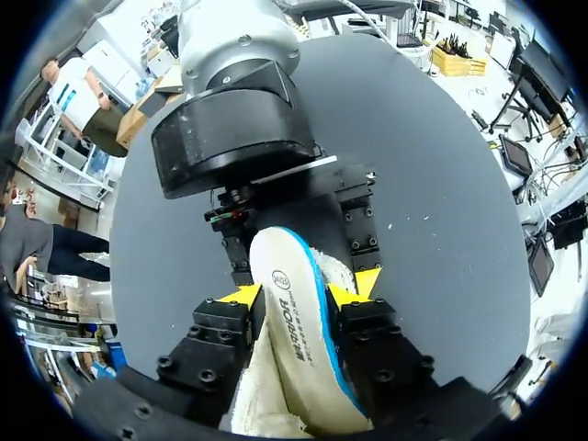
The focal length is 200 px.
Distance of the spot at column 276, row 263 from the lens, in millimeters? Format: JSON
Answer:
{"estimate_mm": 112}
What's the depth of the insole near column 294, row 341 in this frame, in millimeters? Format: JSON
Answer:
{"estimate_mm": 93}
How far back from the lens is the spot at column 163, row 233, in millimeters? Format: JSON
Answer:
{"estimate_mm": 227}
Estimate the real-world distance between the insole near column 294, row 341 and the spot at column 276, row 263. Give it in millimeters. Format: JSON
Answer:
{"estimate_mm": 48}
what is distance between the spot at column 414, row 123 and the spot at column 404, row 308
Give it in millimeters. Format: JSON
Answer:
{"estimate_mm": 203}
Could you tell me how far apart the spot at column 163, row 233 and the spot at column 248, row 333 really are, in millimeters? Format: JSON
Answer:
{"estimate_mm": 224}
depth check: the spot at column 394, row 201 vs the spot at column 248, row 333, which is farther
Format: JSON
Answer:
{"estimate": "spot at column 394, row 201"}
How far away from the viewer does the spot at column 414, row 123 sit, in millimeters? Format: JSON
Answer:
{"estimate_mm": 182}
